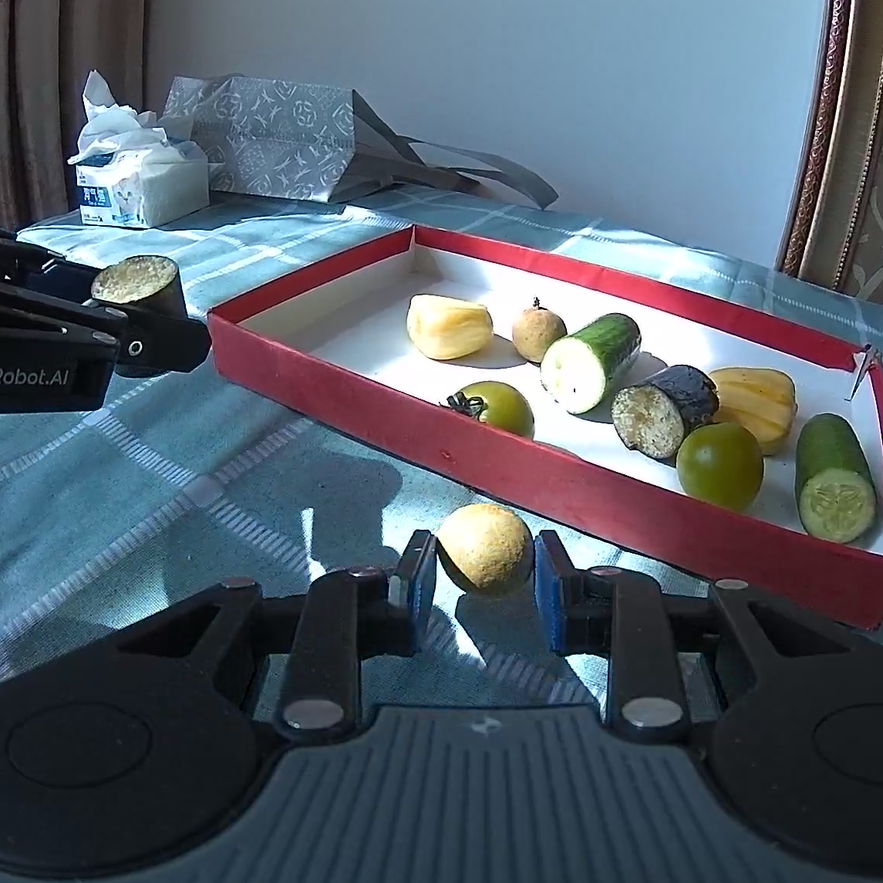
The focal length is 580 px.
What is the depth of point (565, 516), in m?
0.20
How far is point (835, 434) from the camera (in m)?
0.21
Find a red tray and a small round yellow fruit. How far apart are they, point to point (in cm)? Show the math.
Red tray: at (565, 487), depth ≈ 19.0 cm
Small round yellow fruit: at (486, 549), depth ≈ 13.5 cm
Difference across the image ≈ 2.8 cm
Depth difference = 19.0 - 13.5 = 5.5 cm
Total distance = √(difference across the image² + depth difference²) = √(2.8² + 5.5²) = 6.2 cm
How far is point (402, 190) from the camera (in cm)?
59.9
